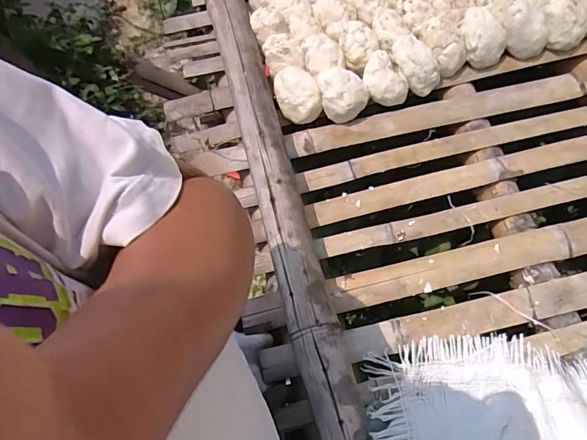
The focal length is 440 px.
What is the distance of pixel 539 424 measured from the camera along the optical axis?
1.498 feet

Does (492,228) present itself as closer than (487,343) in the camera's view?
No

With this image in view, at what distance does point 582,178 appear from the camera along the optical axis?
23.66 inches

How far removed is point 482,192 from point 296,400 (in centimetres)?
38.4

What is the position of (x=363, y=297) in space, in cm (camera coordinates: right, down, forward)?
(9.2, 10.0, 56.3)

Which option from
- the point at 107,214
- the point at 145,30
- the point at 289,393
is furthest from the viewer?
the point at 145,30

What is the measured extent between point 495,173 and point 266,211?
335mm

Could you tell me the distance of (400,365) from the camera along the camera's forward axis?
19.70 inches

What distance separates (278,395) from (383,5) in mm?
595

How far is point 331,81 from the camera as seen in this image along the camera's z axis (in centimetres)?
63.0

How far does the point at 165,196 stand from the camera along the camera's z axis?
0.230 metres

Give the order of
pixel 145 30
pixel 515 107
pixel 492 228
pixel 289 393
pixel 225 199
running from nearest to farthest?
pixel 225 199
pixel 289 393
pixel 492 228
pixel 515 107
pixel 145 30

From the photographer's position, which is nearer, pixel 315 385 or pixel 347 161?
pixel 315 385

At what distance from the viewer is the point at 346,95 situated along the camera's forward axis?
24.86 inches

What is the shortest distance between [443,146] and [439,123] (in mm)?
44

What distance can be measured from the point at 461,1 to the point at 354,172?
1.050 feet

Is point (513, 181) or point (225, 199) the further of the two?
point (513, 181)

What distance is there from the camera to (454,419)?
47.3 cm

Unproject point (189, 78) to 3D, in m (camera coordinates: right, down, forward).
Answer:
(-0.177, -0.243, 0.760)

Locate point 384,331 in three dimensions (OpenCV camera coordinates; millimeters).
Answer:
(114, 139, 543)

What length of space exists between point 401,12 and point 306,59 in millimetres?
173

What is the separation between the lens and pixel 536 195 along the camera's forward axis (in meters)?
0.598

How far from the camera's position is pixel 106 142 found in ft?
0.744
